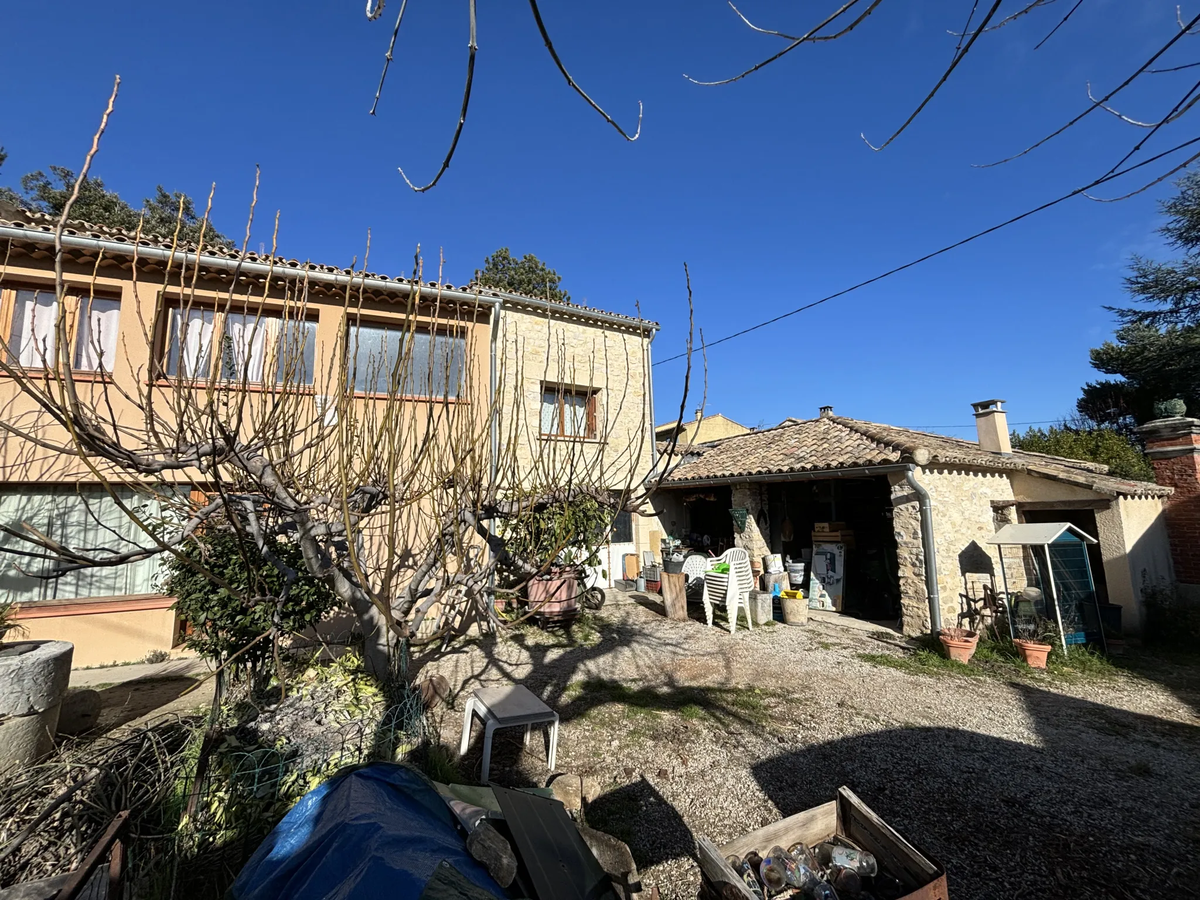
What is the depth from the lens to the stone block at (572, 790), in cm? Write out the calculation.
Opposite edges: (549, 786), (600, 786)
Real size across the line of sight ~ 36.0 cm
Size in pixels = 600 - 549 = 51 px
Focal length ~ 490 px
Depth = focal length * real size / size in pixels = 490 * 36.0 / 51 = 345.9 cm
